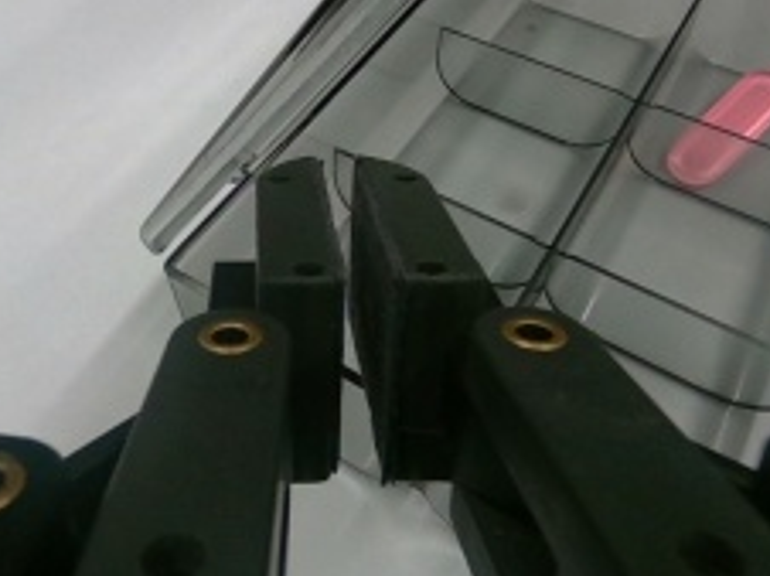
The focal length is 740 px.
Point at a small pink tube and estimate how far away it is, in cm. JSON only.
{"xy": [754, 103], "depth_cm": 21.3}
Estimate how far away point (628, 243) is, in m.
0.199
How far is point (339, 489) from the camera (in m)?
0.164
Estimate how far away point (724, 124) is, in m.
0.212
